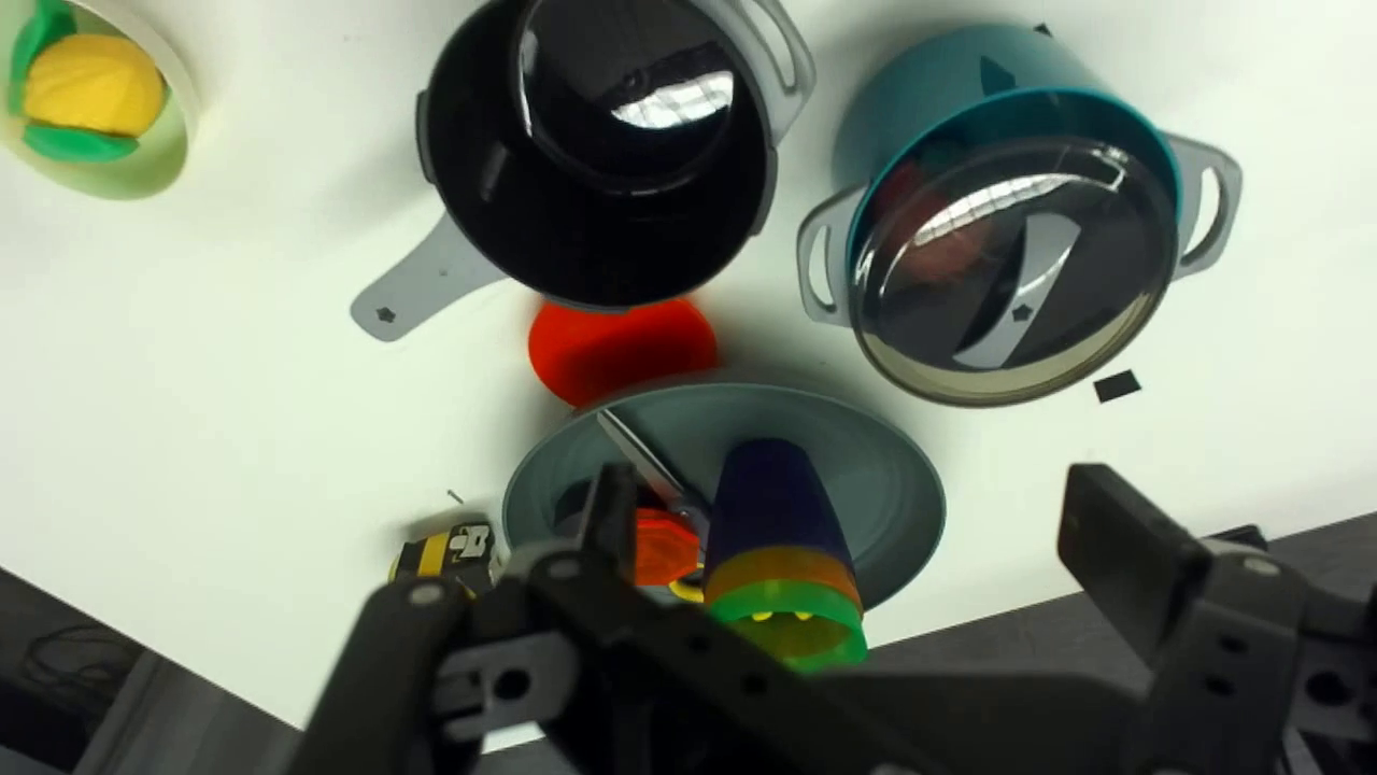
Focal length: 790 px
**Question:** How far should the jaws open to grab the lid near <1016, 265>? Reply in plain English.
**Answer:** Side to side, the width of the lid near <1016, 265> is about 11.0 centimetres.

**Question:** At what distance from the camera does the black pot near <609, 206> appear? Reply in plain English.
**Answer:** Relative to the camera, the black pot near <609, 206> sits at a depth of 33.2 centimetres.

**Question:** depth check: the lid near <1016, 265> vs the small bowl near <131, 179>, which is farther
Reply in plain English.
**Answer:** From the camera's viewpoint, the farther of the lid near <1016, 265> and the small bowl near <131, 179> is the small bowl.

